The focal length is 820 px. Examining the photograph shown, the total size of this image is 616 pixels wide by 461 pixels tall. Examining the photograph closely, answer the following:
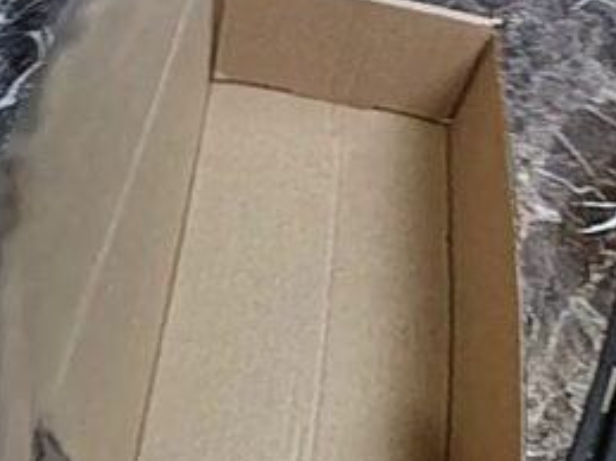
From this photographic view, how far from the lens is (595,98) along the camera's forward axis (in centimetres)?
53.5

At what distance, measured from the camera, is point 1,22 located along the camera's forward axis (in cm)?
43.2

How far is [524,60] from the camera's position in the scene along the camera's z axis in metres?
0.538

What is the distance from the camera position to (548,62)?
1.787 feet
